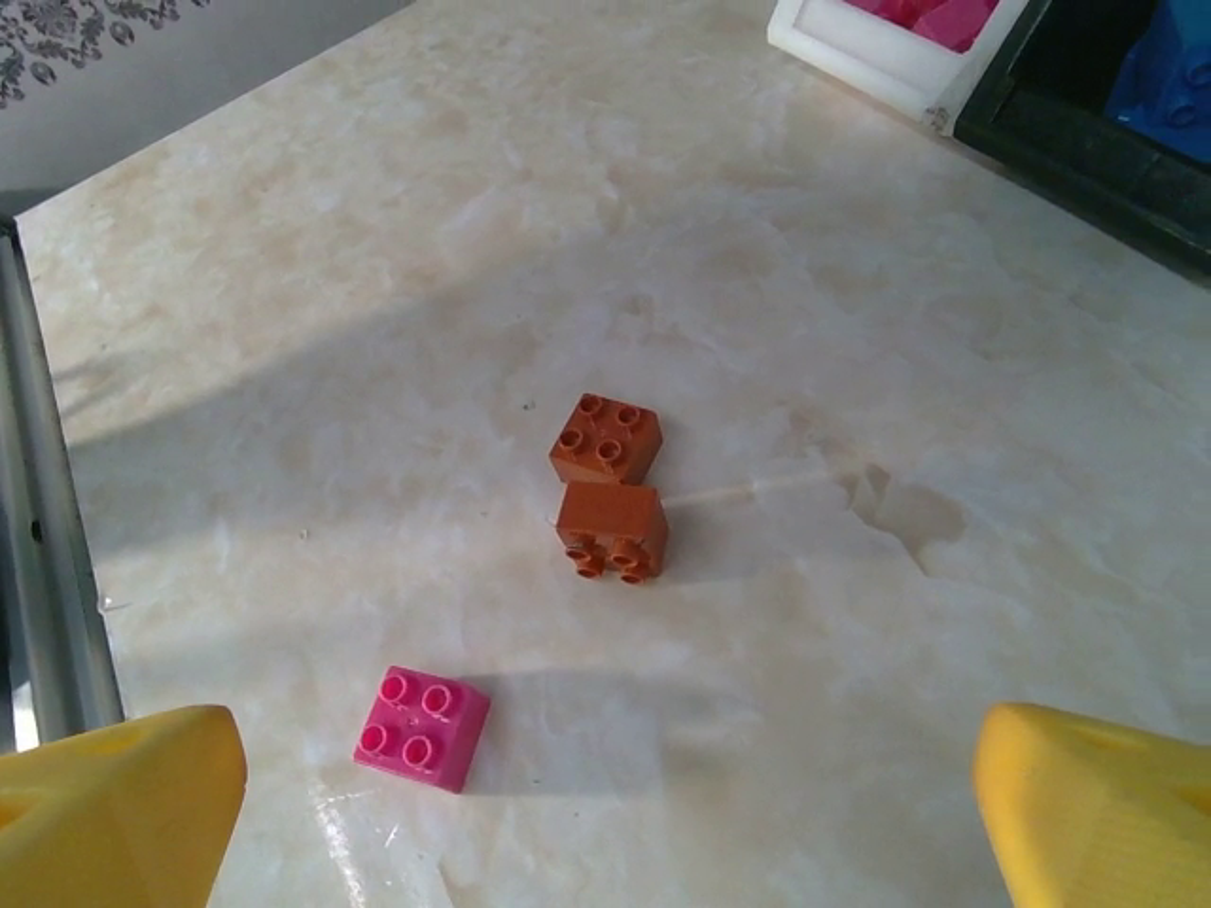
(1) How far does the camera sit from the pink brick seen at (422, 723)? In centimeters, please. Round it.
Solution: 24 centimeters.
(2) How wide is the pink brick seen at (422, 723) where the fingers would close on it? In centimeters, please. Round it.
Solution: 4 centimeters.
